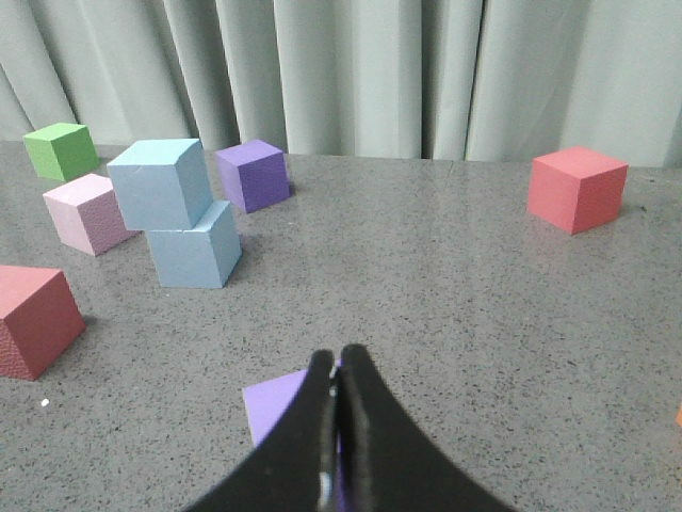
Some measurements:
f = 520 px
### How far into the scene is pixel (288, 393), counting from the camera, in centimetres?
roughly 29 cm

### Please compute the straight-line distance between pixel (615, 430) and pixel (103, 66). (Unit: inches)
roughly 31 in

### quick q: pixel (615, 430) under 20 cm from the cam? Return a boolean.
false

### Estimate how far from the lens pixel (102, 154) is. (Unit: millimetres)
roughly 815 mm

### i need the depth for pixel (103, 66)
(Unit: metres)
roughly 0.78 m

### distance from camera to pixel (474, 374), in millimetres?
roughly 368 mm

